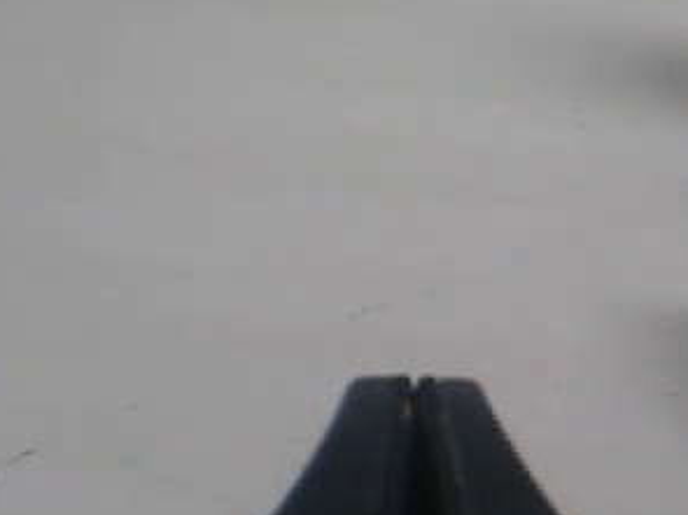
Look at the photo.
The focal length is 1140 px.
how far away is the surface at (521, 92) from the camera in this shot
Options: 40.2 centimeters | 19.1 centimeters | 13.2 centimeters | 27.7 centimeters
40.2 centimeters
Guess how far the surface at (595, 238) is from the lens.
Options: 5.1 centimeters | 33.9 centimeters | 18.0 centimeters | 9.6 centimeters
33.9 centimeters
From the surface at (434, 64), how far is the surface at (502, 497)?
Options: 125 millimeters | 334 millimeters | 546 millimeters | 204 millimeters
334 millimeters
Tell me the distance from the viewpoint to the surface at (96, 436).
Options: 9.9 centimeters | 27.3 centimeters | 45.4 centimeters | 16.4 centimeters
27.3 centimeters
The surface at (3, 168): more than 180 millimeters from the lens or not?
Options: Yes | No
Yes
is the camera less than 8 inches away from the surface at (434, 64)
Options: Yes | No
No
